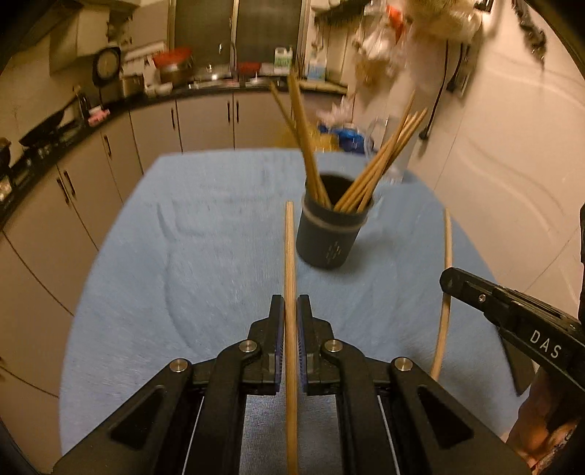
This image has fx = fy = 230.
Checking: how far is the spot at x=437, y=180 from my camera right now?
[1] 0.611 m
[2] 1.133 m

1

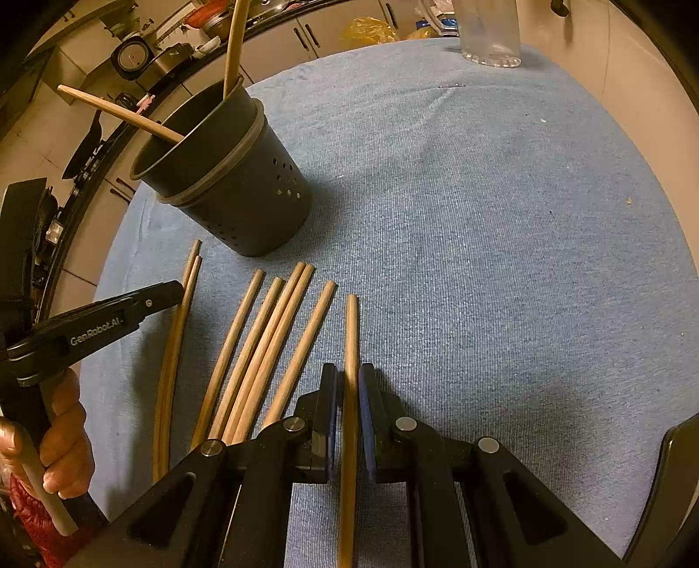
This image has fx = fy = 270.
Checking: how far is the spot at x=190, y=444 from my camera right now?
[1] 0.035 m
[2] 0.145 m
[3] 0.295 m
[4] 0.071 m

2

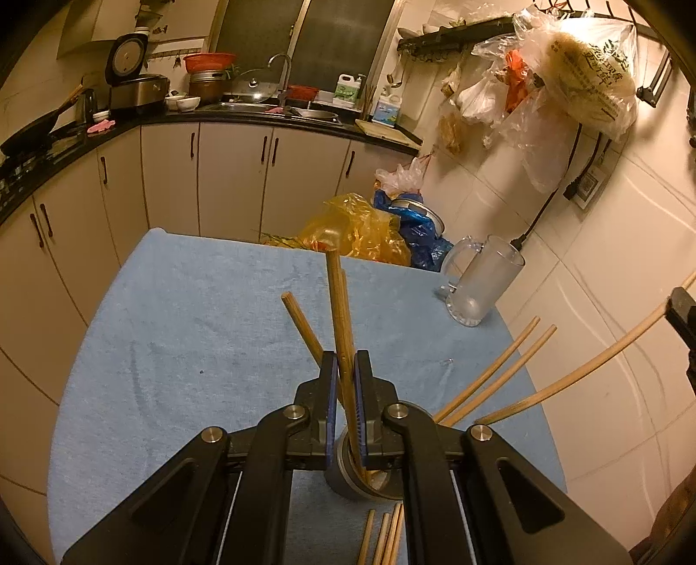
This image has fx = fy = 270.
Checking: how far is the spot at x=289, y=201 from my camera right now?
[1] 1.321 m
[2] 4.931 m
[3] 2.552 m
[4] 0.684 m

1

